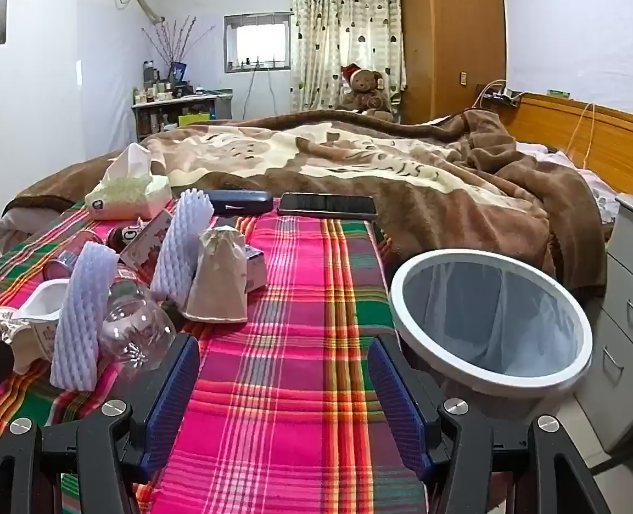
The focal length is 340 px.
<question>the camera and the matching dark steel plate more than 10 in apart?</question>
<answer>Matching dark steel plate not found.</answer>
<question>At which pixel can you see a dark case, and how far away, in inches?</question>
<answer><242, 202>, 21 in</answer>
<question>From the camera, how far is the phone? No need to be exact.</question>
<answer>22 in.</answer>
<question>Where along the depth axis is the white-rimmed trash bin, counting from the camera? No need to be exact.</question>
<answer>17 in.</answer>
